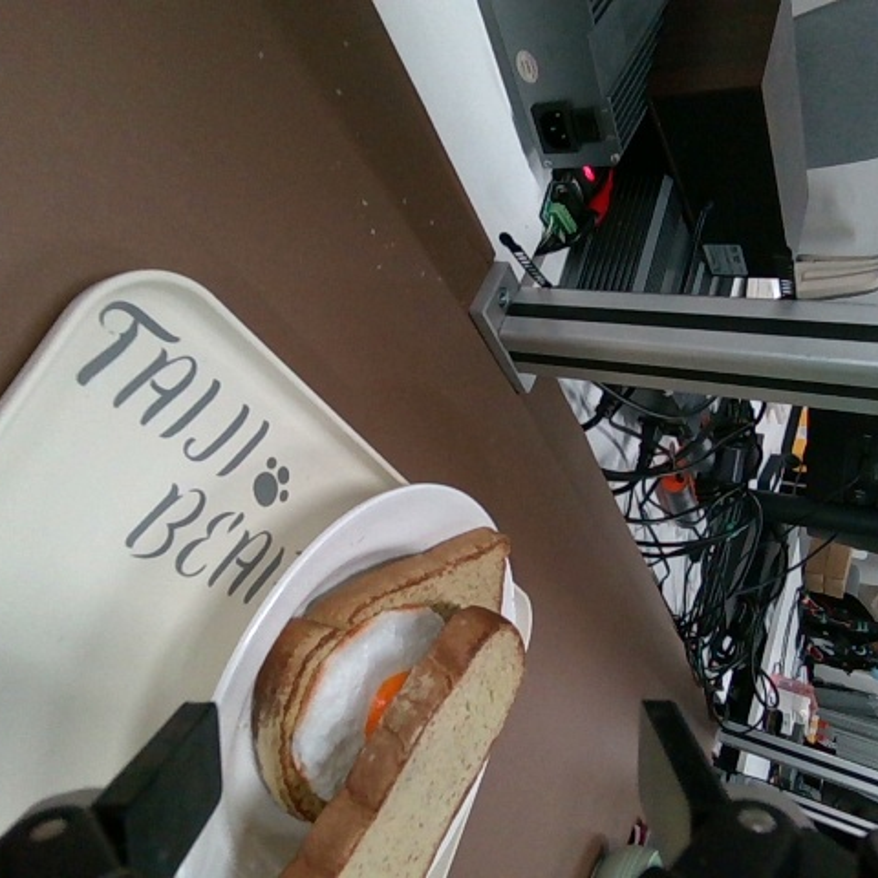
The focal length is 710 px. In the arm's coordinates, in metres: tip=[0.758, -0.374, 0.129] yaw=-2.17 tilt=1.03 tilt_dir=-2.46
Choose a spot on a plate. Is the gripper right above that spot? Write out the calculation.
Plate: pixel (253, 836)
Going straight down, the gripper lands at: (106, 574)
Offset right in the image ≈ 0.033 m
Offset up in the image ≈ -0.143 m
Image right, in the arm's axes = (cos(yaw), sin(yaw)) = (cos(-2.17), sin(-2.17)) = (-0.564, -0.826)
Image up, in the arm's axes = (-sin(yaw), cos(yaw)) = (0.826, -0.564)
Move = offset right · image right + offset up · image up = 0.033 · (-0.564, -0.826) + (-0.143) · (0.826, -0.564) = (-0.137, 0.053) m
Target = tip + move = (0.758, -0.374) + (-0.137, 0.053) = (0.621, -0.321) m
Distance to move = √((-0.137)² + 0.053²) = 0.147 m
Lined up (within 0.02 m)? 0.147 ≥ 0.02, so no
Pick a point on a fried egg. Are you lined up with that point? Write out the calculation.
Fried egg: pixel (363, 675)
Going straight down, the gripper lands at: (106, 574)
Offset right in the image ≈ 0.078 m
Offset up in the image ≈ -0.077 m
Image right, in the arm's axes = (cos(yaw), sin(yaw)) = (cos(-2.17), sin(-2.17)) = (-0.564, -0.826)
Image up, in the arm's axes = (-sin(yaw), cos(yaw)) = (0.826, -0.564)
Move = offset right · image right + offset up · image up = 0.078 · (-0.564, -0.826) + (-0.077) · (0.826, -0.564) = (-0.108, -0.021) m
Target = tip + move = (0.758, -0.374) + (-0.108, -0.021) = (0.650, -0.395) m
Distance to move = √((-0.108)² + (-0.021)²) = 0.110 m
Lined up (within 0.02 m)? 0.110 ≥ 0.02, so no
